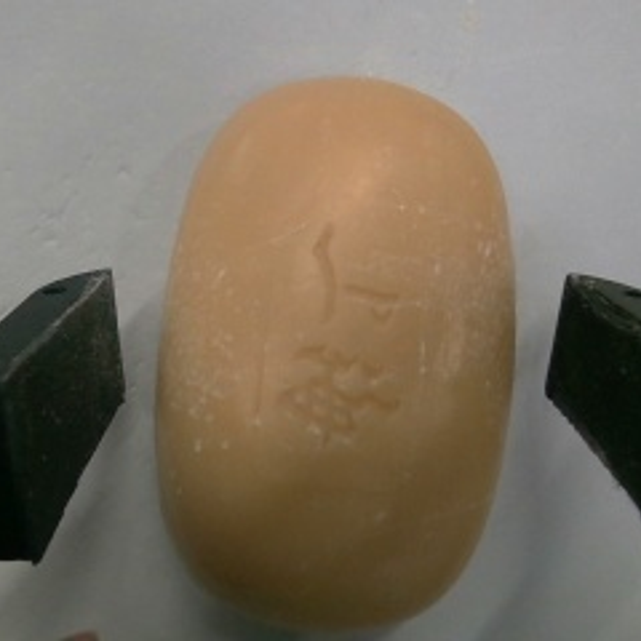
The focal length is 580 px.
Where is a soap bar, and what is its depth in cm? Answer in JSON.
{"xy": [337, 353], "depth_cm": 8.1}
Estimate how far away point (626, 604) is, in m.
0.112
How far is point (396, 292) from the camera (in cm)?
8.2
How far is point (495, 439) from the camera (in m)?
0.089
